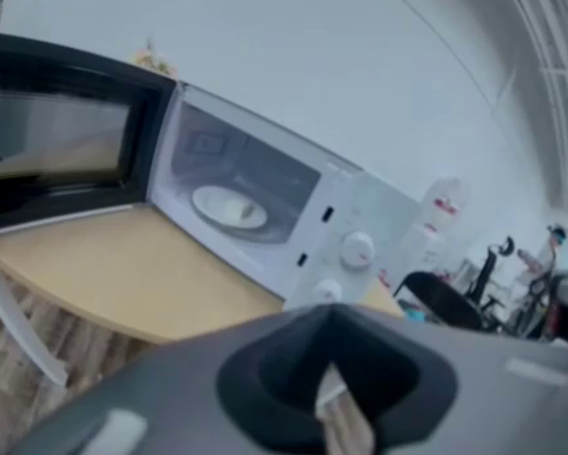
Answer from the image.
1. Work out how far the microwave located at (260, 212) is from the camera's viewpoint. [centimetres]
42.6 cm
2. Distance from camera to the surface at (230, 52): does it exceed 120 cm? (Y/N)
N
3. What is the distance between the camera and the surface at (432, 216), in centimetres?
137.2 cm
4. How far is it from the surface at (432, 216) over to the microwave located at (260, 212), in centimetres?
159.3 cm
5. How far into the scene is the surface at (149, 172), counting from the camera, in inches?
13.4 in
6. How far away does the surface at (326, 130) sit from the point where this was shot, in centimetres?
99.6 cm
